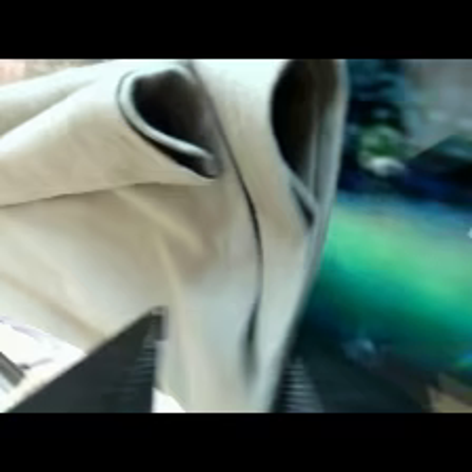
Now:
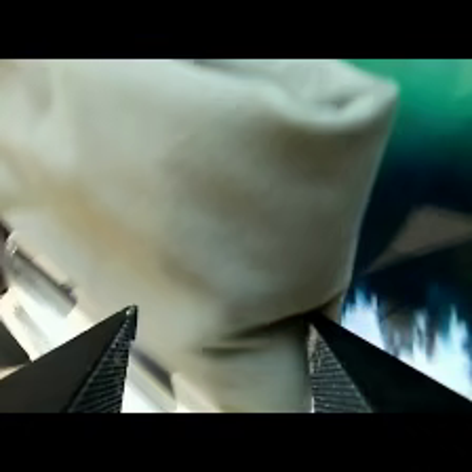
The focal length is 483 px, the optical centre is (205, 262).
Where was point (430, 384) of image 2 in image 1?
on the gripper
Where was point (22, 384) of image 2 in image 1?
on the gripper
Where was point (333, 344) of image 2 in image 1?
on the gripper
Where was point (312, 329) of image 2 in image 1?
on the gripper
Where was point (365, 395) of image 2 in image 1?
on the gripper
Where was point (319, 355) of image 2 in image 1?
on the gripper
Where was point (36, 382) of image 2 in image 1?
on the gripper
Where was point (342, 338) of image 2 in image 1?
on the gripper
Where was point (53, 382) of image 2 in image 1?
on the gripper
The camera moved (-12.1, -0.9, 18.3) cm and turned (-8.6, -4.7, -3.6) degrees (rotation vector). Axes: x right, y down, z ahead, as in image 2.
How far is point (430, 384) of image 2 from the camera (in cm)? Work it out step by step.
Match in image 1: it moves with the camera, so can't triangulate
Estimated depth ~ 11.0 cm
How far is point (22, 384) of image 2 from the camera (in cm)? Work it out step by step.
Match in image 1: it moves with the camera, so can't triangulate
Estimated depth ~ 11.0 cm
